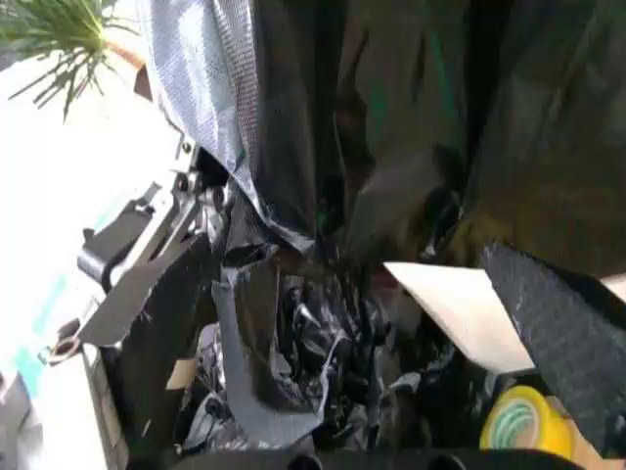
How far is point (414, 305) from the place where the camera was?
2.204 feet

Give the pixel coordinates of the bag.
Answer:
(292,127)

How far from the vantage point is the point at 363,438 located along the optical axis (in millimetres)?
617

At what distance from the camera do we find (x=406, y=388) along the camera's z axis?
604mm

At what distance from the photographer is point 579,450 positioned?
43.9 centimetres

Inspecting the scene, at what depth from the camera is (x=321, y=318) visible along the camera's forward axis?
71.9 cm
